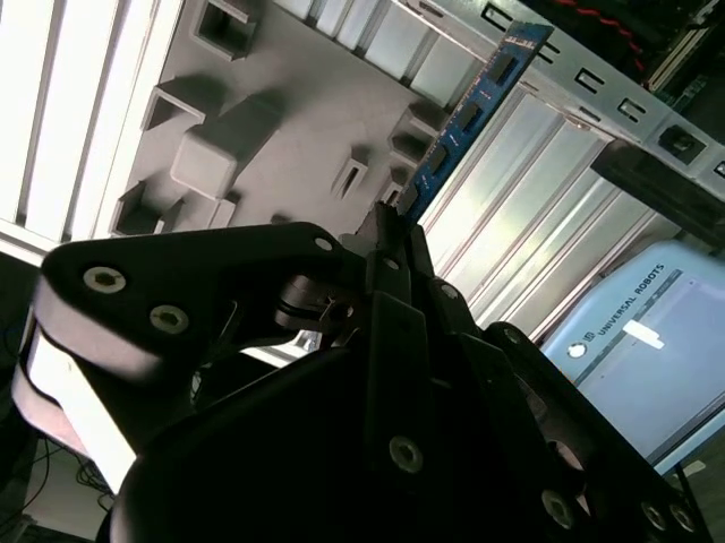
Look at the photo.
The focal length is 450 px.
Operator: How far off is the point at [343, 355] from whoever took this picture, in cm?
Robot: 8.7 cm.
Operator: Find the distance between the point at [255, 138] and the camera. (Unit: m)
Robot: 0.270 m.
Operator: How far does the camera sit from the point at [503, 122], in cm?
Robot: 34.6 cm.
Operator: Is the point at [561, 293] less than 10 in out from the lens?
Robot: No.
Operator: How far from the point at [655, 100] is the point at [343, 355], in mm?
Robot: 169 mm.
